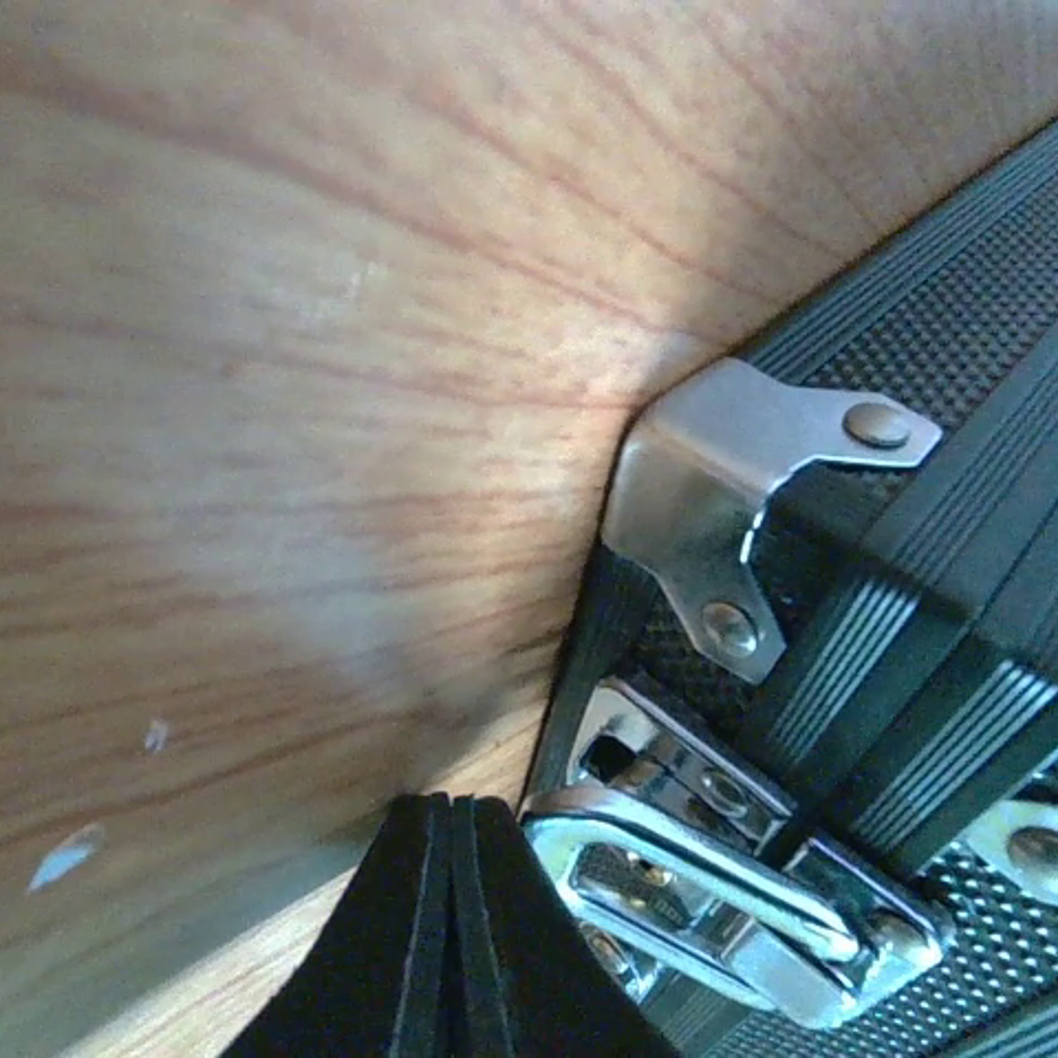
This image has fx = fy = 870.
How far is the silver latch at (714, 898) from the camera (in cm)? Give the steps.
Physical size ≈ 3.9 cm
Opposite edges: (564, 783), (862, 1011)
Size in pixels = √((862 − 564)² + (1011 − 783)²) = 375 px
Depth = focal length × physical size / size in pixels = 870 × 3.9 / 375 = 9.0 cm
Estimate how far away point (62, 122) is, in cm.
2.8
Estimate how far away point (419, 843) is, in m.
0.078
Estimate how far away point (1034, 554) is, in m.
0.074
